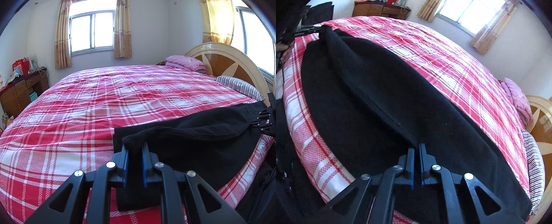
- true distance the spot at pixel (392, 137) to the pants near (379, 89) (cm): 7
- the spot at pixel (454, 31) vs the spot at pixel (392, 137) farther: spot at pixel (454, 31)
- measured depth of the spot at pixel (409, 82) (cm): 16
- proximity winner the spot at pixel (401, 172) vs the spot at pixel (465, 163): spot at pixel (401, 172)
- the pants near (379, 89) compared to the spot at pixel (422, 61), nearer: pants near (379, 89)
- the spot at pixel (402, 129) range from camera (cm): 13
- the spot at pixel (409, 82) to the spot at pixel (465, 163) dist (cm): 15
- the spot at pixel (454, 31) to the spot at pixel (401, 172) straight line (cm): 243
